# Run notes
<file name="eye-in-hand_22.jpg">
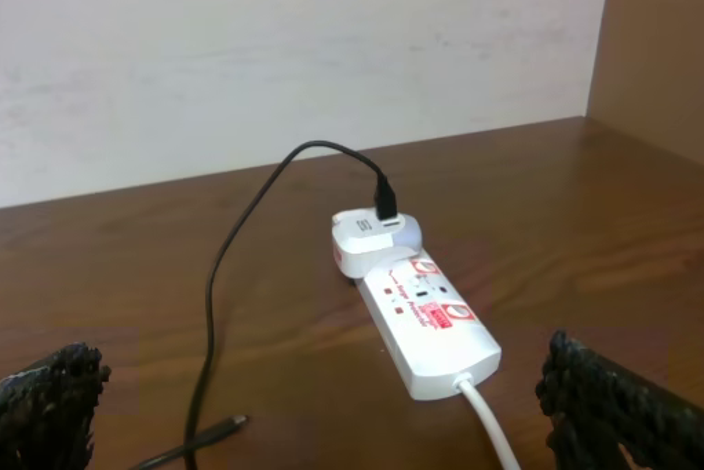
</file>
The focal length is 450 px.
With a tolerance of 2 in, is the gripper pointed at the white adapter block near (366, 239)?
no
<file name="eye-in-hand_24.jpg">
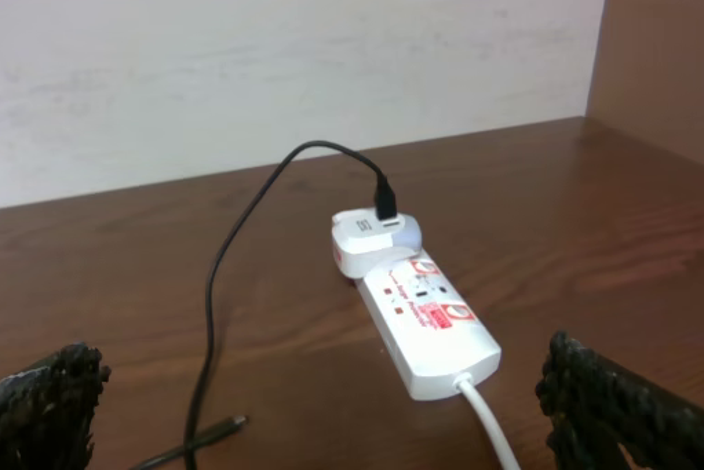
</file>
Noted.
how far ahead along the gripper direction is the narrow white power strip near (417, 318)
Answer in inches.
7.1 in ahead.
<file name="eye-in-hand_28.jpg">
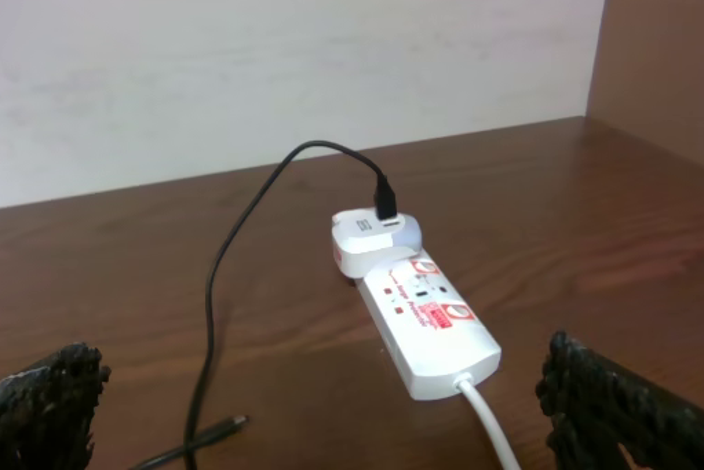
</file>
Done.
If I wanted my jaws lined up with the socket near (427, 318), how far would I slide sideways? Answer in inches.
Best guess: 3.1 in right.
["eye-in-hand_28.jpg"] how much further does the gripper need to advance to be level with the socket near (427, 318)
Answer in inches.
7.0 in along the approach axis.
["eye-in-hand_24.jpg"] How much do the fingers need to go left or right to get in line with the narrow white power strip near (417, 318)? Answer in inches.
Close to 2.8 in right.
